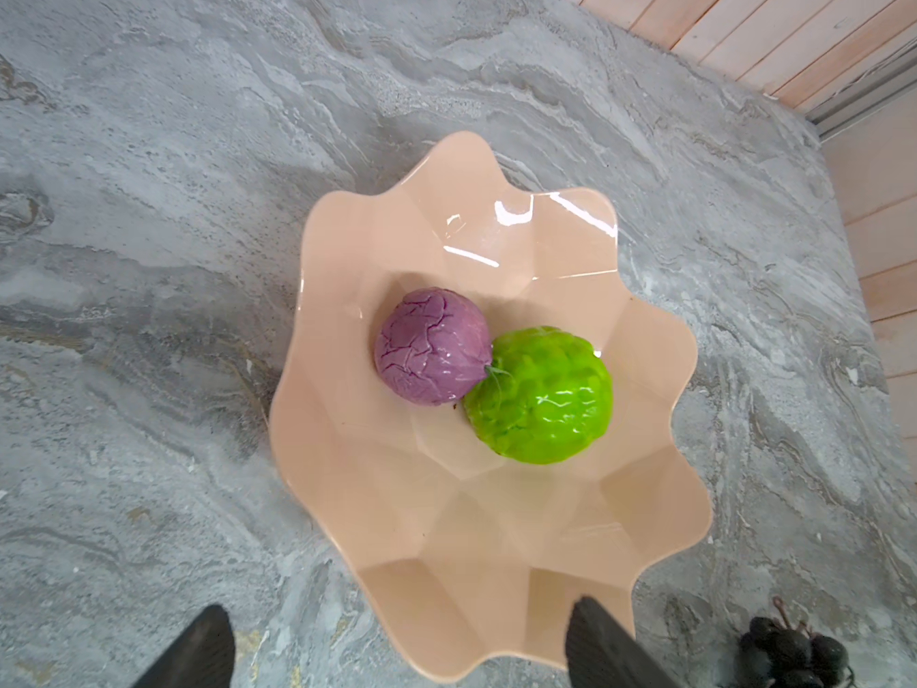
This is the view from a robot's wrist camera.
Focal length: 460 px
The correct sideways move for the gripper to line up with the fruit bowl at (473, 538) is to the right.
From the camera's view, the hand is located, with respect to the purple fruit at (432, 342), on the left.
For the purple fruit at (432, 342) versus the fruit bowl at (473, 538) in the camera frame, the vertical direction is up.
